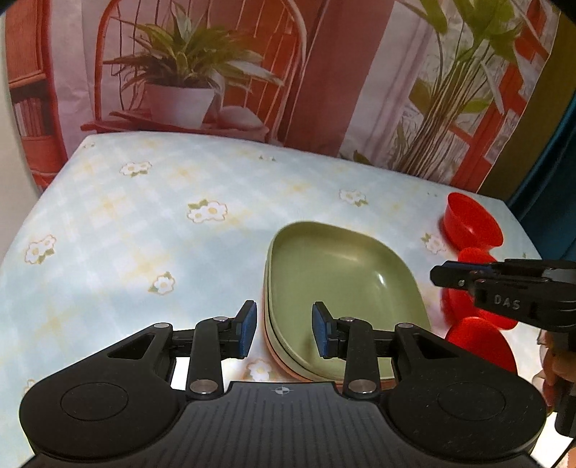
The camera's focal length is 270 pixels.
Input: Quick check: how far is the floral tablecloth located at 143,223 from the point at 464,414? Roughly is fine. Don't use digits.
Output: Thirty centimetres.
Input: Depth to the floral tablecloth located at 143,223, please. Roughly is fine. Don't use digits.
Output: Twenty-seven centimetres.
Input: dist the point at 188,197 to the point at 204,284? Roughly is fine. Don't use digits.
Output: Twelve centimetres.
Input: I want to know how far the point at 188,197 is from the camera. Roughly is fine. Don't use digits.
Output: Thirty centimetres.
